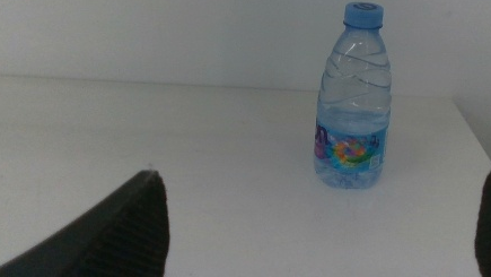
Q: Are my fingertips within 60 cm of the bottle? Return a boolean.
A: True
